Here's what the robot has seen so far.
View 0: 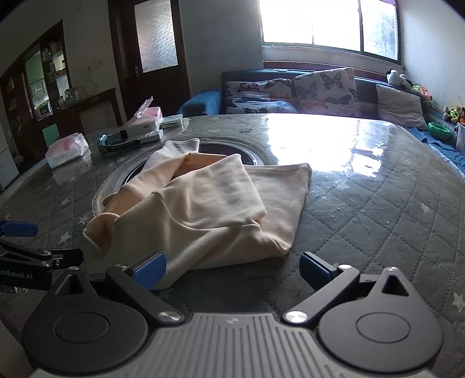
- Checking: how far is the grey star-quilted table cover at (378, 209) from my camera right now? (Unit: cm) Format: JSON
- {"estimate_cm": 24.4}
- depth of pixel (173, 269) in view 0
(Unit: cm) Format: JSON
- {"estimate_cm": 18.3}
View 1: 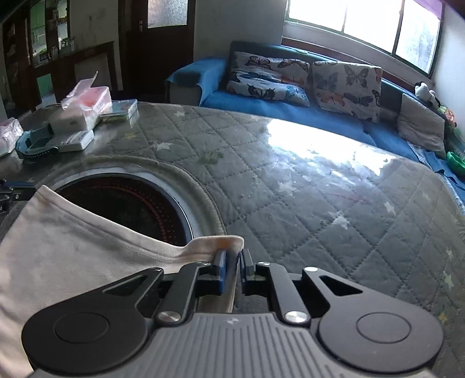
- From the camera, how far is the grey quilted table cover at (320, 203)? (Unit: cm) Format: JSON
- {"estimate_cm": 24.1}
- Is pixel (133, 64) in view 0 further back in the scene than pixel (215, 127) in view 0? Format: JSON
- {"estimate": true}
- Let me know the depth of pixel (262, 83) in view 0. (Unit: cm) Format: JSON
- {"estimate_cm": 175.5}
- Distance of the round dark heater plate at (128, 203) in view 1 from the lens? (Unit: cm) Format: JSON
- {"estimate_cm": 22.1}
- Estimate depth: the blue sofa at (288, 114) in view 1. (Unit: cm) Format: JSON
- {"estimate_cm": 122.3}
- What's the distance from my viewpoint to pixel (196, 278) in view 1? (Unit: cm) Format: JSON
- {"estimate_cm": 8.5}
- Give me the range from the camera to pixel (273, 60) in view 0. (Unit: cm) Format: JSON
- {"estimate_cm": 221.5}
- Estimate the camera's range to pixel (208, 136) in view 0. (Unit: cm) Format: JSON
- {"estimate_cm": 49.3}
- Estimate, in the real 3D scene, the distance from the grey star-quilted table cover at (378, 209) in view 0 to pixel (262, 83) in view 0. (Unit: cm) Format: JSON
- {"estimate_cm": 186.1}
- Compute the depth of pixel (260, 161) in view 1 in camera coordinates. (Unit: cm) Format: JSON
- {"estimate_cm": 28.8}
